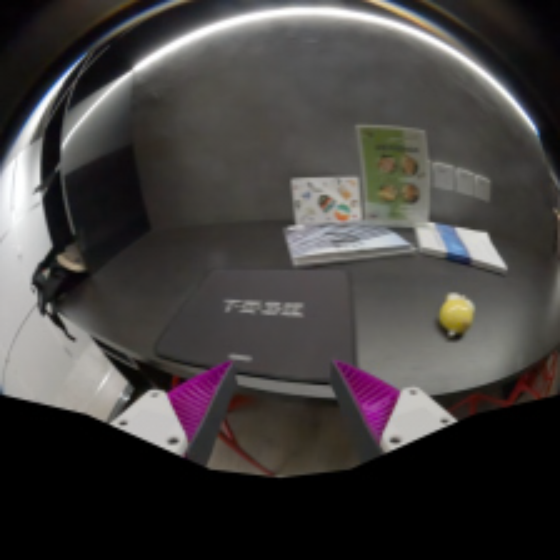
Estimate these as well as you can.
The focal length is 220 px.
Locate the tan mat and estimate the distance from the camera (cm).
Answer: No tan mat in view.
